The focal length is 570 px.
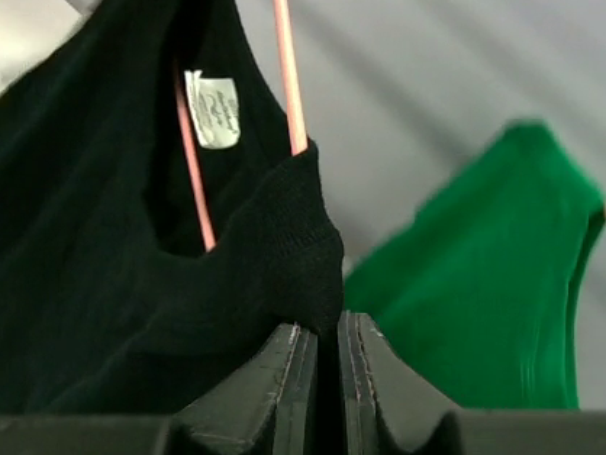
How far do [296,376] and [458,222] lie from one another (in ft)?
1.27

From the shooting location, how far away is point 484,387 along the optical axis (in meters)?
0.37

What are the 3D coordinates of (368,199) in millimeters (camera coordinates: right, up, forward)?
(84, 35, 727)

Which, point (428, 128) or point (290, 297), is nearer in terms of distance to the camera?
point (290, 297)

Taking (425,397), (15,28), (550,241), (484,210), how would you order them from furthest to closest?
(15,28), (484,210), (550,241), (425,397)

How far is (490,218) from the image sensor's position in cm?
42.7

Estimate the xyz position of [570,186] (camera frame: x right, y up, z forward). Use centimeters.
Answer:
(17.4, 2.7, 36.4)

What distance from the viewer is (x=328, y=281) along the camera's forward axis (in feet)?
0.43

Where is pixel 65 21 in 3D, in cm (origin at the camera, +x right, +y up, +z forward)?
(-33.4, 29.1, 82.5)

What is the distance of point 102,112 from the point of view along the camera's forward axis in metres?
0.23

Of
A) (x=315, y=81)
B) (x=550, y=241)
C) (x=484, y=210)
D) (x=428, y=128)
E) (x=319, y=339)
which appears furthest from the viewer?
(x=315, y=81)

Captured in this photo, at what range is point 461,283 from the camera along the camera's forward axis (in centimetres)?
42.7

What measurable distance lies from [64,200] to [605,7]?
0.44 m

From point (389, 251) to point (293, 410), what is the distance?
45.7cm

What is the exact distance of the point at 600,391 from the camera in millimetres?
651

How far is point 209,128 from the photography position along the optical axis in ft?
0.71

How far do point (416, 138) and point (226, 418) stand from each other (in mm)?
588

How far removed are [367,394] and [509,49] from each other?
0.51 m

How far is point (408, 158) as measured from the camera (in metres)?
0.66

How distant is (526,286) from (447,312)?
8.4cm

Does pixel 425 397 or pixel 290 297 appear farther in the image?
pixel 290 297

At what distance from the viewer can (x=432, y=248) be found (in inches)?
18.99

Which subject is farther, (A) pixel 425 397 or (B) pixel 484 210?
(B) pixel 484 210
